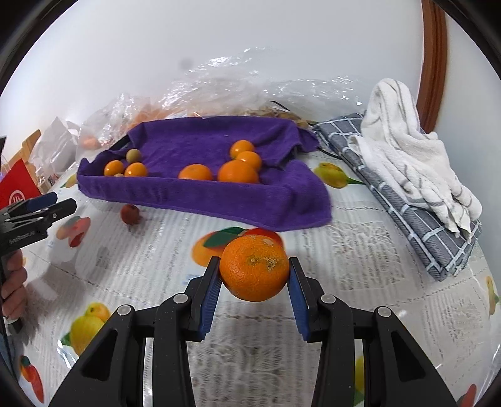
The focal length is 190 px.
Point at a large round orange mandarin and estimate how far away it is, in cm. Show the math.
Location: (254, 263)
Edge pixels: (219, 268), (289, 268)
Apparent span = 289 - 219 = 70 px
True span ~ 3.9 cm
Distance = focal length * true span / apparent span = 190 * 3.9 / 70 = 10.6 cm
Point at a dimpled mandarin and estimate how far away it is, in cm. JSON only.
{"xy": [138, 168], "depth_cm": 22.1}
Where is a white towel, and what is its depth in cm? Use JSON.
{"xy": [411, 160], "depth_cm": 17.9}
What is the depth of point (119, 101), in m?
0.329
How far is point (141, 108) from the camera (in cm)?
35.0
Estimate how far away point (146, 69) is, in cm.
33.6
